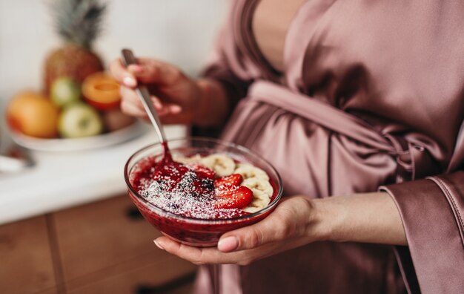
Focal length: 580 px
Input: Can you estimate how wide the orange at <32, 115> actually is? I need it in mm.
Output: 87 mm
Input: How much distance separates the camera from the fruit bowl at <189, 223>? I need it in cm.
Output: 60.1 cm
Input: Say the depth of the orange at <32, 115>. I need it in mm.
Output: 941 mm
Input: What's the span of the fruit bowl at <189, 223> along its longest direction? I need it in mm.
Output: 166 mm
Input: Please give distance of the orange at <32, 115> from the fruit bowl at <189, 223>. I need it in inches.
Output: 18.0 in
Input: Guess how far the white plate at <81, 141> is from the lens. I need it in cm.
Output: 94.9 cm
